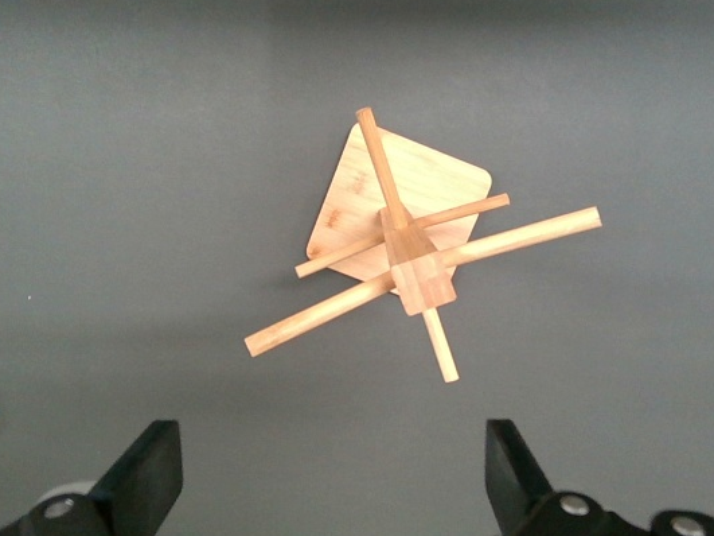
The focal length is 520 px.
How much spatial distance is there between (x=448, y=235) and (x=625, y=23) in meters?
0.288

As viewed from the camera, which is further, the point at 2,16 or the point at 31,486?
the point at 31,486

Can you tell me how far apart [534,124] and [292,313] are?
1.114 ft

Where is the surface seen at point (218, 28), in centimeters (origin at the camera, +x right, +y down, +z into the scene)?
(-14.8, -25.6, 54.8)

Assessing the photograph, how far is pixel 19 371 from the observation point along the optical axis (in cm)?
62.3

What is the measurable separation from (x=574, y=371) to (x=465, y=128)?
305mm

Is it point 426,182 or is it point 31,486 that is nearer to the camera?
point 426,182

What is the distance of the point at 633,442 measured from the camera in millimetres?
618

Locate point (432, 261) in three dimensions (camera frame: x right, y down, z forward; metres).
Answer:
(0.035, -0.003, 0.244)

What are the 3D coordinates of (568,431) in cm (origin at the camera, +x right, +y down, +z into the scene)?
(25.0, 19.3, 61.8)

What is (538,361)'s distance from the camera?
604 mm

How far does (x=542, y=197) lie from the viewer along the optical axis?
57.0 centimetres

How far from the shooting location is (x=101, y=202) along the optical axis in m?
0.585

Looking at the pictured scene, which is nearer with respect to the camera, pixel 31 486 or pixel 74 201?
pixel 74 201

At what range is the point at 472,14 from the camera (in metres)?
0.538

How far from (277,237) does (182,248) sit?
0.110 meters

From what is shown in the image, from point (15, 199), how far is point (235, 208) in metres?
0.255

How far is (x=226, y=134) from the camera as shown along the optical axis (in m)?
0.567

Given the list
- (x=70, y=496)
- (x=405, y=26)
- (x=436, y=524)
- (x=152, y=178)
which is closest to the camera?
(x=70, y=496)

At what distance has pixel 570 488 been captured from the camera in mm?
631

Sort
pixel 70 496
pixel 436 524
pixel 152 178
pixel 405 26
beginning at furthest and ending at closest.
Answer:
pixel 436 524 → pixel 152 178 → pixel 405 26 → pixel 70 496

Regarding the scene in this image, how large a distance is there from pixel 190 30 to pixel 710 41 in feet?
1.810

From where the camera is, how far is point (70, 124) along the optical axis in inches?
22.44
